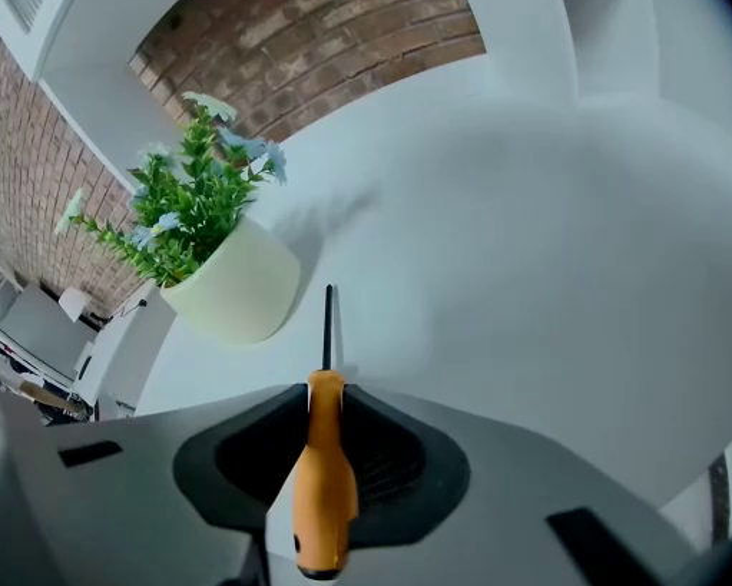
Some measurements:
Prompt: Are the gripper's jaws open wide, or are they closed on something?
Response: Closed on something

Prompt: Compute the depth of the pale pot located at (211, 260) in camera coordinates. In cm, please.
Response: ~12.0 centimeters.

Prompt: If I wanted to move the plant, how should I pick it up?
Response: Hold it by the sides of its pot and keep it upright, rather than pulling on the flowers or leaves.

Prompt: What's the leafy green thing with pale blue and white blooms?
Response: A potted flowering plant

